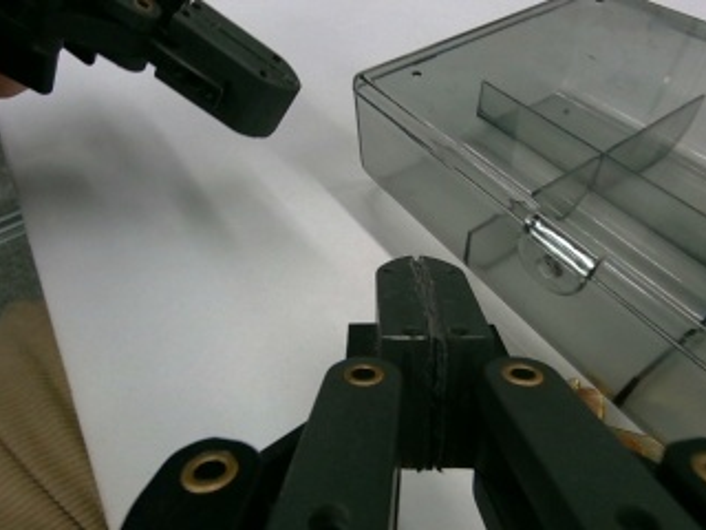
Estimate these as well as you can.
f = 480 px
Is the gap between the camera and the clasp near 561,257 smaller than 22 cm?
Yes.

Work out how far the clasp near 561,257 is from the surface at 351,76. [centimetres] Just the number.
18.2

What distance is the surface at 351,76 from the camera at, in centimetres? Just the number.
25.6

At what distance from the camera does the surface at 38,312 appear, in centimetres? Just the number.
28.1

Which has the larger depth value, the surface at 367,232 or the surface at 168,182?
surface at 168,182

